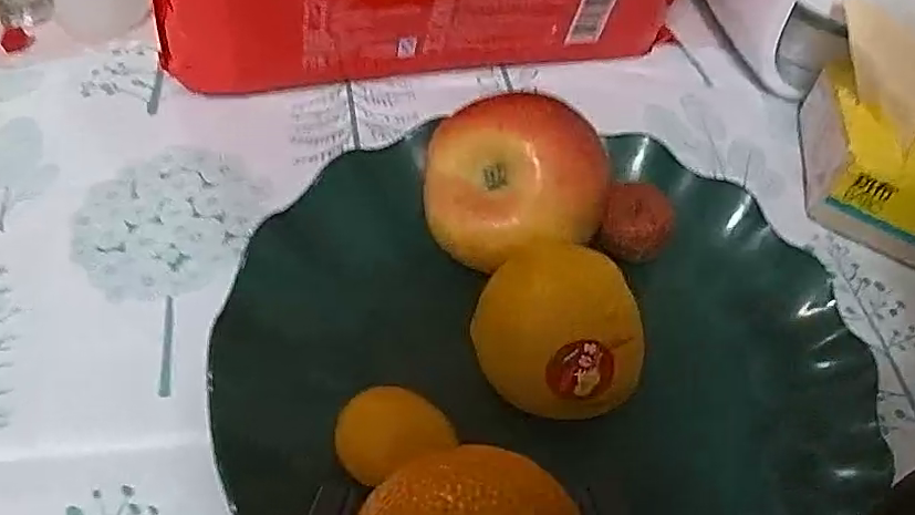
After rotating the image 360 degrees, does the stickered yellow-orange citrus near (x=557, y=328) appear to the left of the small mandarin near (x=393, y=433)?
No.
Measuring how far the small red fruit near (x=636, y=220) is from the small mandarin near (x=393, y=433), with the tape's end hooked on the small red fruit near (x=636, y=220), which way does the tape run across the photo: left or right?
Left.
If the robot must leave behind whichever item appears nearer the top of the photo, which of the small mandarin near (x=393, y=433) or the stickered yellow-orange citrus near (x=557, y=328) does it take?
The small mandarin.
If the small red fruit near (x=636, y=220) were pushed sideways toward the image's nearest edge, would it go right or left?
Right.
